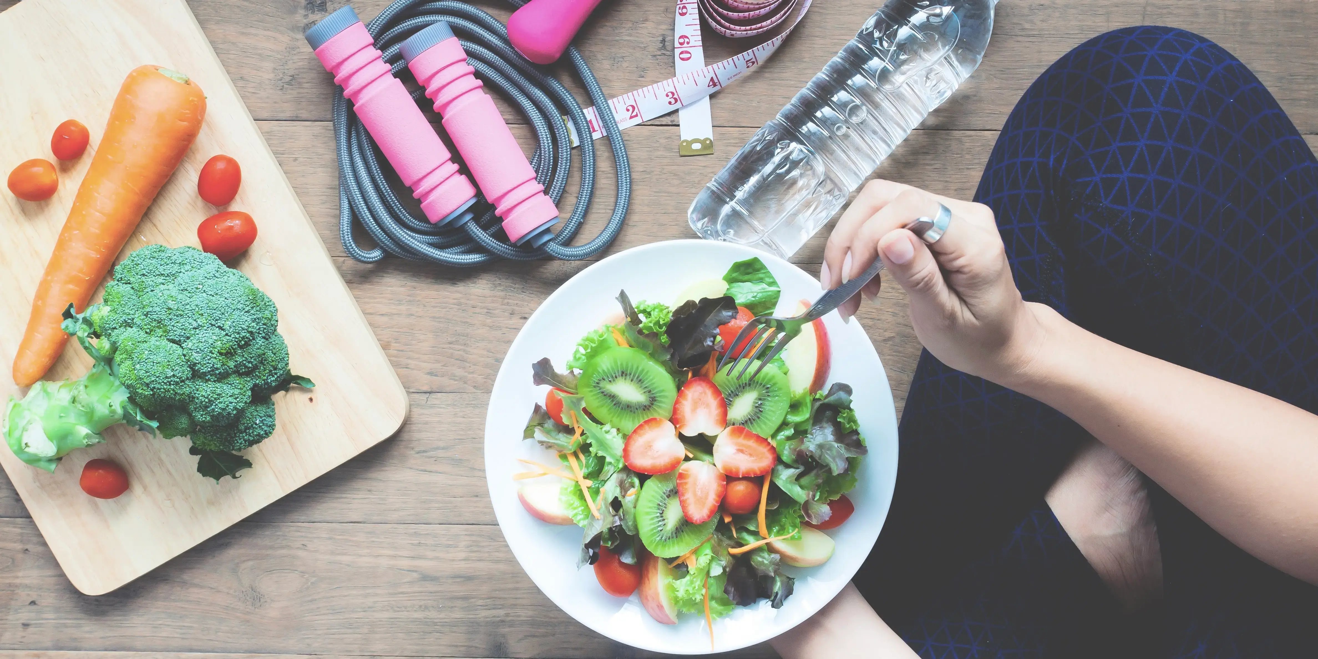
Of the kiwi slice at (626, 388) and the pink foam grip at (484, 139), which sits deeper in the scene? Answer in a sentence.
From the camera's viewpoint, the farther of the kiwi slice at (626, 388) and the pink foam grip at (484, 139) is the pink foam grip.
